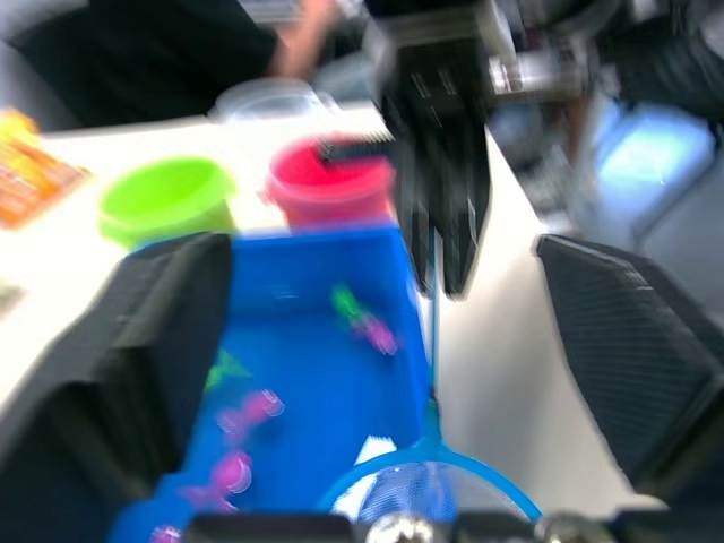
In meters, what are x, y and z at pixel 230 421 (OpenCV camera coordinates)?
(-0.080, 0.094, 0.279)

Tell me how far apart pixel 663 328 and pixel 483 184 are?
0.392 ft

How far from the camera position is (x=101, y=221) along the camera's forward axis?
357mm

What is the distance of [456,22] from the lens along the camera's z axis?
15.6 centimetres

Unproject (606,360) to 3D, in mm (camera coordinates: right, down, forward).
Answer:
(42, 15, 74)

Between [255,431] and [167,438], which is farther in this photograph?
[255,431]

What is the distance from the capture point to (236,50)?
863 millimetres

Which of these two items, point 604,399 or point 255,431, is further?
point 255,431

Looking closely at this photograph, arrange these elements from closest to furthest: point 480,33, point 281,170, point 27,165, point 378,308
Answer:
point 480,33
point 378,308
point 281,170
point 27,165

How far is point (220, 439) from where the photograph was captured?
0.892 feet

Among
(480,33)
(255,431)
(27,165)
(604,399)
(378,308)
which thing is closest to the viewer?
(604,399)

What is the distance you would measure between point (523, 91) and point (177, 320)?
0.15 m

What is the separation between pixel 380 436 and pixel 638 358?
0.22 metres

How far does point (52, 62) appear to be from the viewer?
86.2cm

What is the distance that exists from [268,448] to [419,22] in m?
0.23

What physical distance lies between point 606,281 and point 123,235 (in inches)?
14.28

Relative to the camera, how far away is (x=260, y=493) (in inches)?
9.58

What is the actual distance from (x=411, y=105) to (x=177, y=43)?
845mm

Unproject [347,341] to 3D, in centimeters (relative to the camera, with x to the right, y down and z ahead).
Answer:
(-0.8, 5.0, 32.6)

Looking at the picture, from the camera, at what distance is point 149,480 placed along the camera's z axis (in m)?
0.07

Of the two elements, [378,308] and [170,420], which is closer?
[170,420]

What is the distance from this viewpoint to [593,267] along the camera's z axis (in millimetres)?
78

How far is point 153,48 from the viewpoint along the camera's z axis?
84.3cm
